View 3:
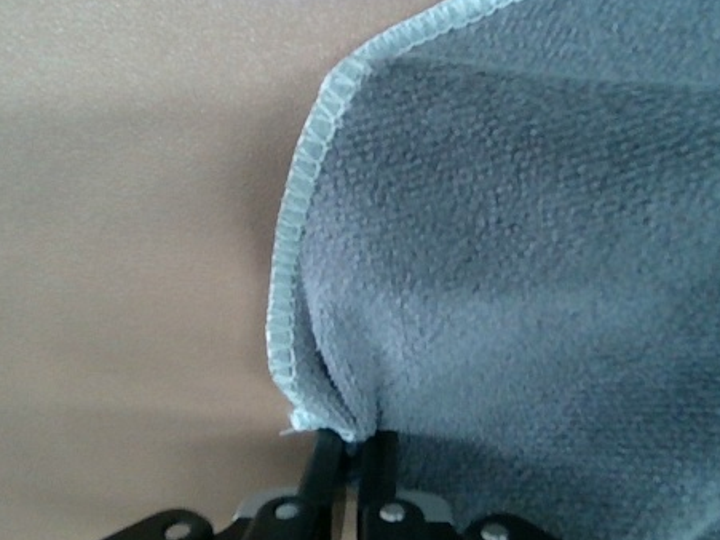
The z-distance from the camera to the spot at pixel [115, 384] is 15.7cm.
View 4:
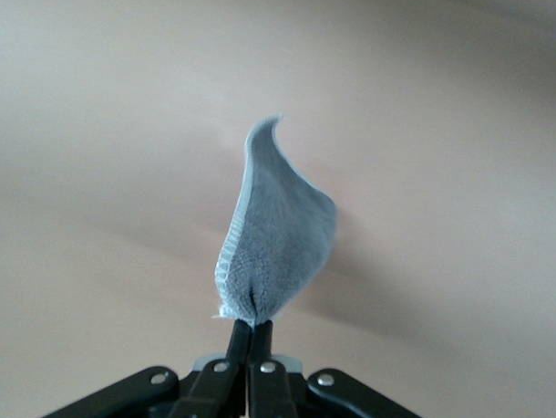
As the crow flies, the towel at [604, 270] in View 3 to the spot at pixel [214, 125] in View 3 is 9.2cm.
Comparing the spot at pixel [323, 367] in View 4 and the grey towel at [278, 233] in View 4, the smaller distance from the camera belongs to the grey towel at [278, 233] in View 4.
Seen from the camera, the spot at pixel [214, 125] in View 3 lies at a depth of 13.8cm.
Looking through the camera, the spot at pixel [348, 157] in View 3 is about 13.3cm away.
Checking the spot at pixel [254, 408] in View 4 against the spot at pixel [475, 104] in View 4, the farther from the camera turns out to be the spot at pixel [475, 104] in View 4.
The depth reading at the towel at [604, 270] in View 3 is 13.3cm.
